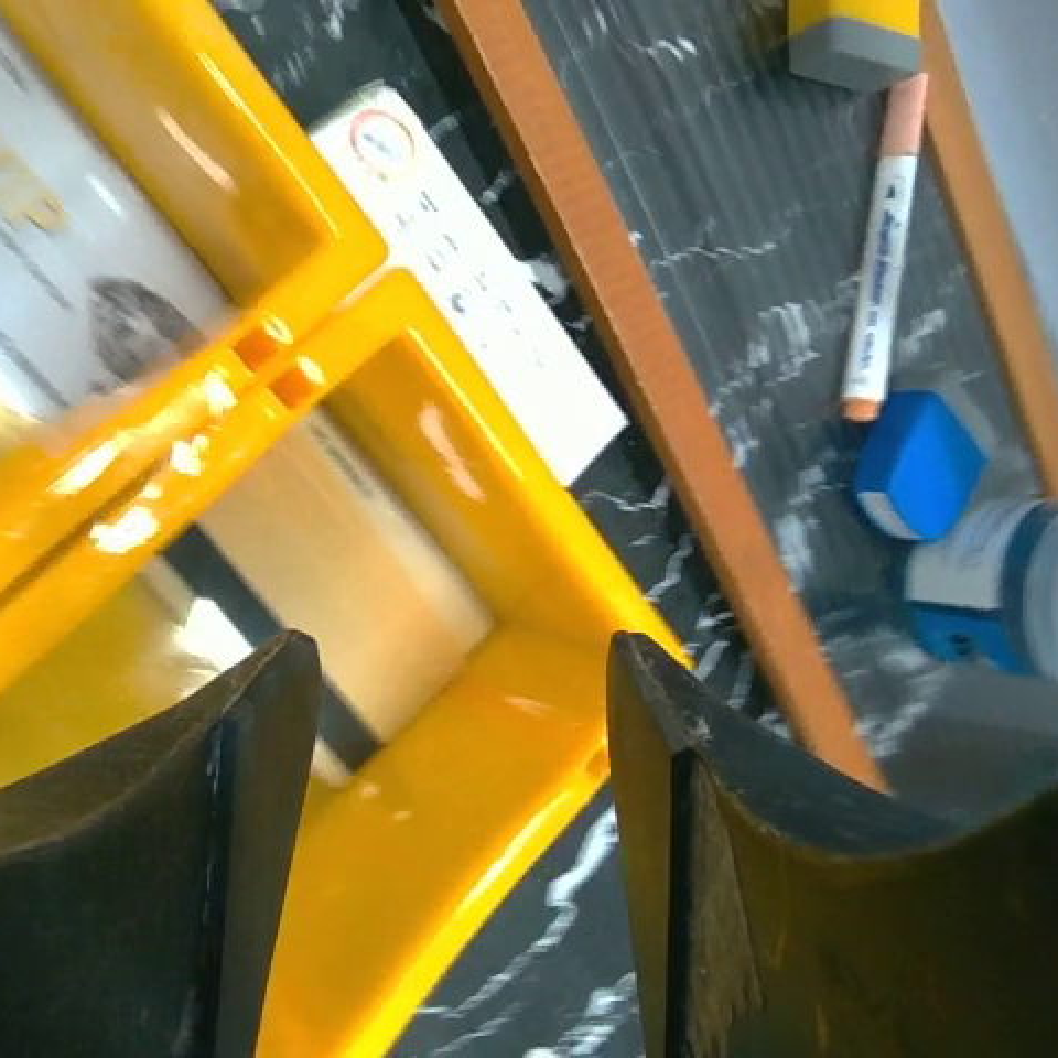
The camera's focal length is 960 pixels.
Prompt: From the camera's viewpoint, on which side of the blue block at column 922, row 463 is the pale card at column 344, row 554 not located: right or left?
Response: right

Prompt: If a laser dot intended for the blue block at column 922, row 463 fell on the pale card at column 344, row 554, would the dot be off to the left or right of where it should be?
Response: left

